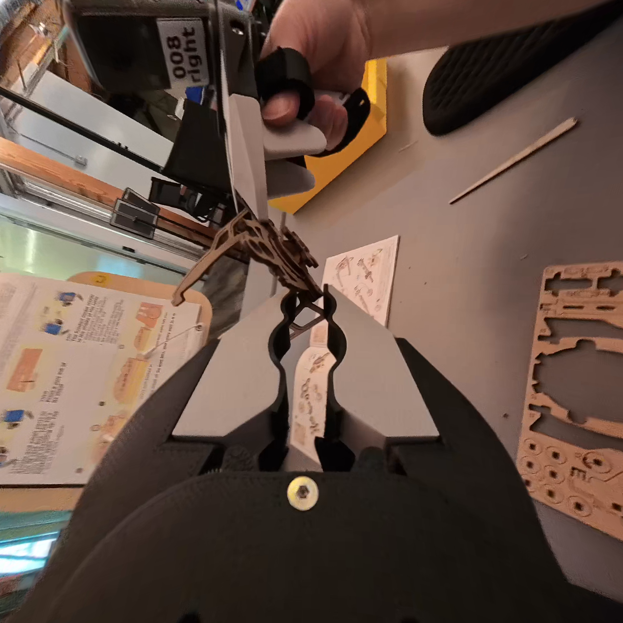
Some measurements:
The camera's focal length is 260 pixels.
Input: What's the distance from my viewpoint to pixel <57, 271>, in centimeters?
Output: ~377.6 centimeters
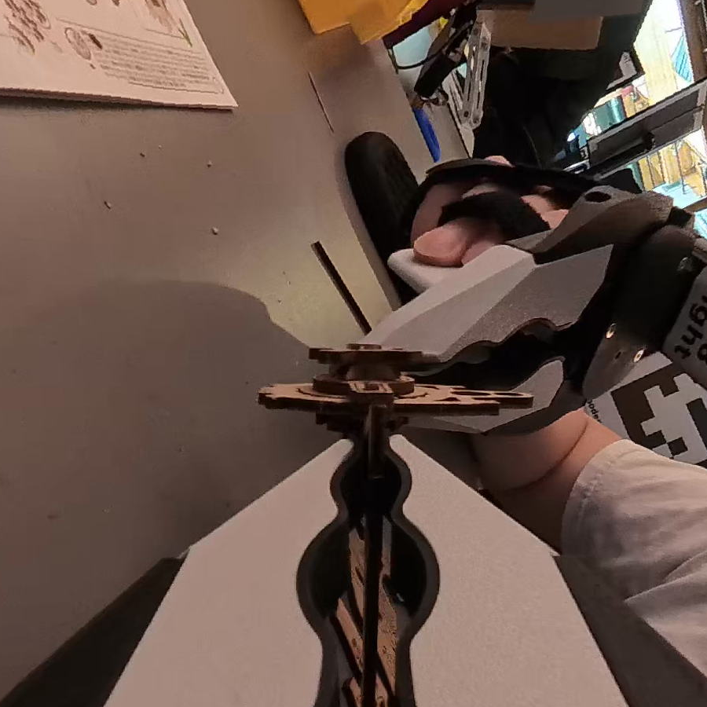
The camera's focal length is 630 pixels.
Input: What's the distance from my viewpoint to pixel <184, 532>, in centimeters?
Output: ~16.2 centimeters
